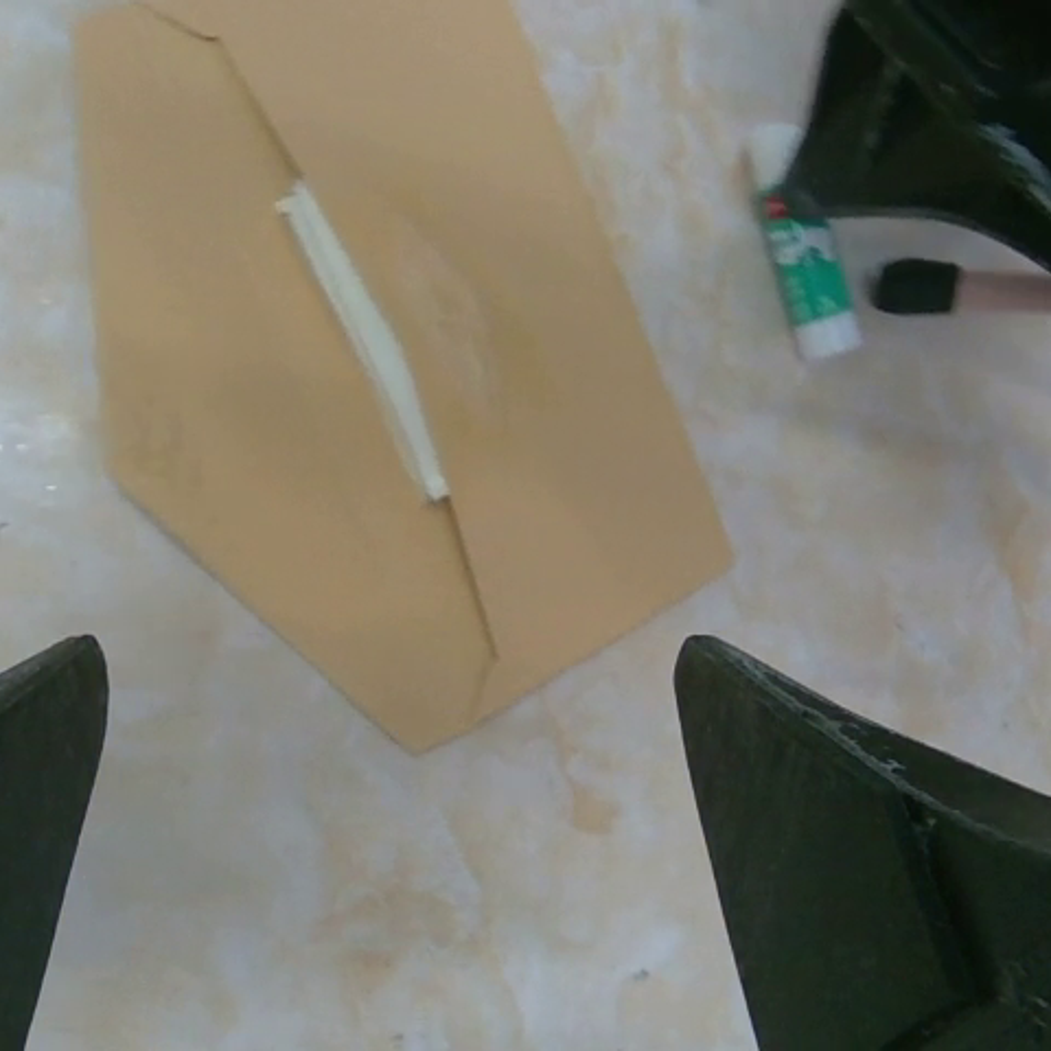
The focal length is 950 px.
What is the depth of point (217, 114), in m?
0.258
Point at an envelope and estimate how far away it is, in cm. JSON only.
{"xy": [366, 99], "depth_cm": 27.3}
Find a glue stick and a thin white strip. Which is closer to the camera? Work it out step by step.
Glue stick: at (800, 239), depth ≈ 31.8 cm
Thin white strip: at (373, 338), depth ≈ 27.1 cm
Comparison: 27.1 < 31.8
Answer: thin white strip
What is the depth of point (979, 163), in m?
0.231
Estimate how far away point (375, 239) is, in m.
0.272
